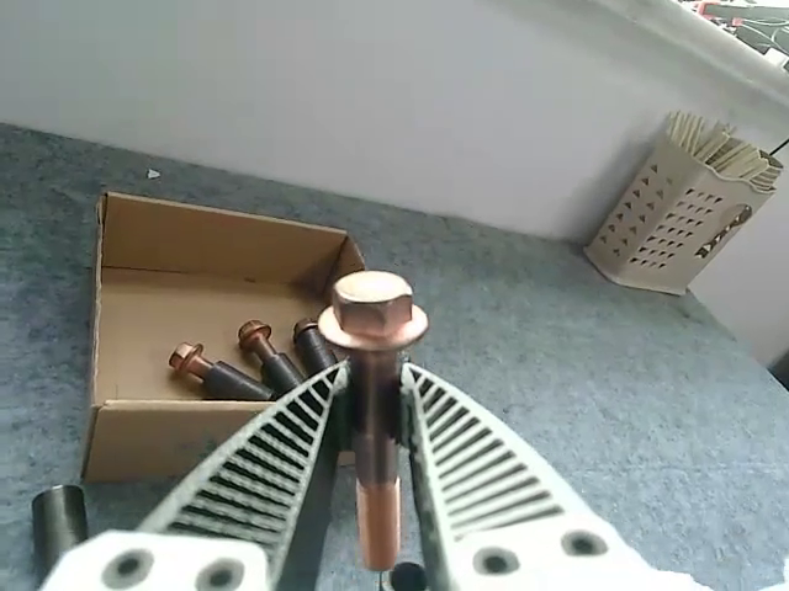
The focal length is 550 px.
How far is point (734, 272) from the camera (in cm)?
81.8
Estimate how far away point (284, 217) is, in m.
0.465
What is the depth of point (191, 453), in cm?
24.5
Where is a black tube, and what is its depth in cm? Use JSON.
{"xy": [58, 507], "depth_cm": 21.0}
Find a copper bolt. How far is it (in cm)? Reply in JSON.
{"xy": [188, 360], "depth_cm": 28.5}
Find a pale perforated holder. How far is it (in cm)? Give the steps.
Pixel: (678, 214)
Opposite edges: (633, 286), (713, 171)
Size in pixels = √((713 - 633)² + (286 - 171)²) = 140 px
Real size ≈ 15.4 cm
Depth = focal length × real size / size in pixels = 550 × 15.4 / 140 = 60.5 cm
